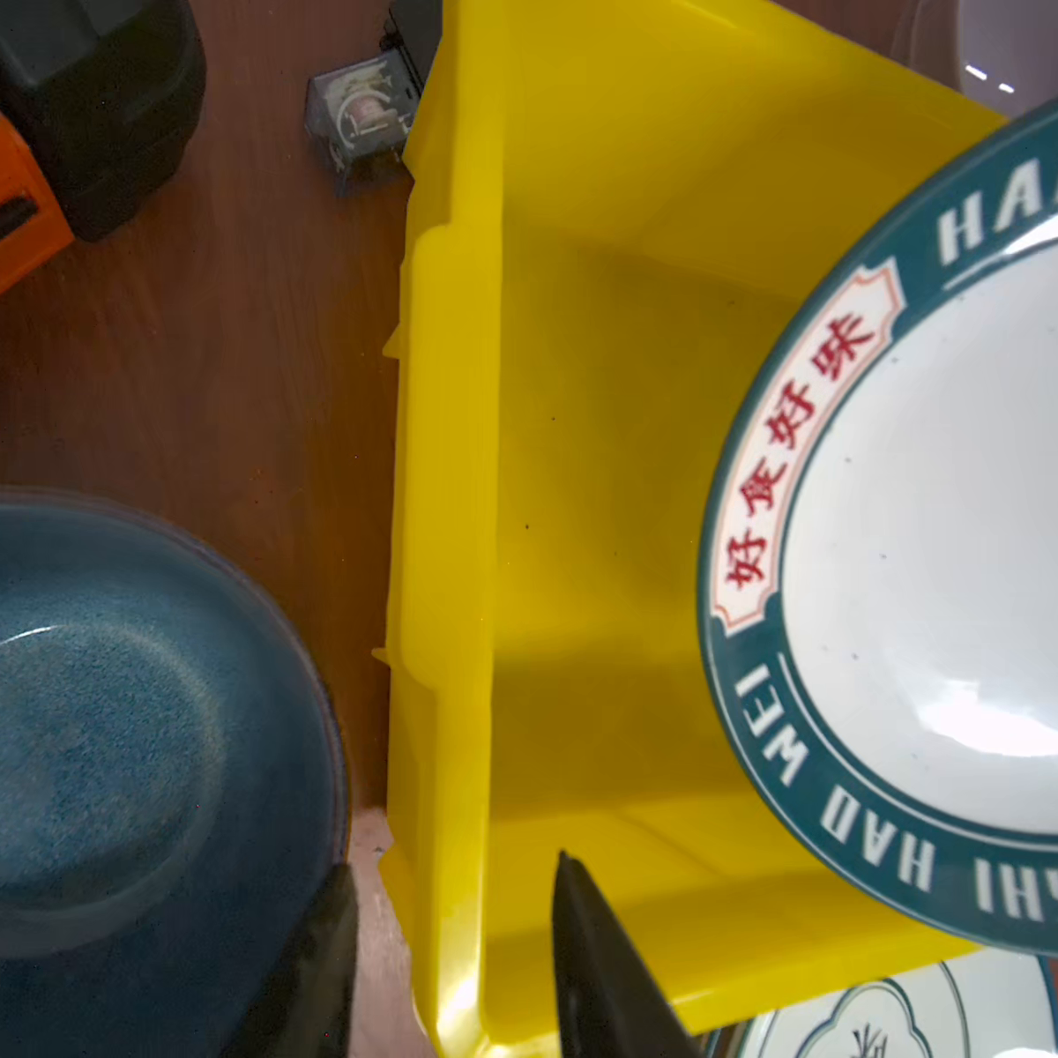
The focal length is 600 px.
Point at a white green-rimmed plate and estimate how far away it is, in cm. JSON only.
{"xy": [1011, 567], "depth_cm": 15.8}
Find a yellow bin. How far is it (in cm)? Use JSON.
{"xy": [659, 156], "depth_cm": 19.9}
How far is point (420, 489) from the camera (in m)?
0.120
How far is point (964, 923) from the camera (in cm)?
16.1
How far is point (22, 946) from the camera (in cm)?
16.5
